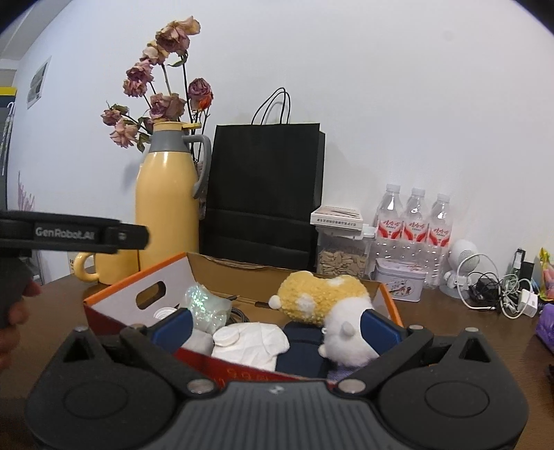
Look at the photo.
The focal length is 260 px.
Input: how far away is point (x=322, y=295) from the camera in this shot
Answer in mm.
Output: I'd say 265mm.
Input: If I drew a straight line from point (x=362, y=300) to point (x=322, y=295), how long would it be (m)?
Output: They're about 0.042m apart.
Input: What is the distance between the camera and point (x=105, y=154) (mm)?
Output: Approximately 795mm.
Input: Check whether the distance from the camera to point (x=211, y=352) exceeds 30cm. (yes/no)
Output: no
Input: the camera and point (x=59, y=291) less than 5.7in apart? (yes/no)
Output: no
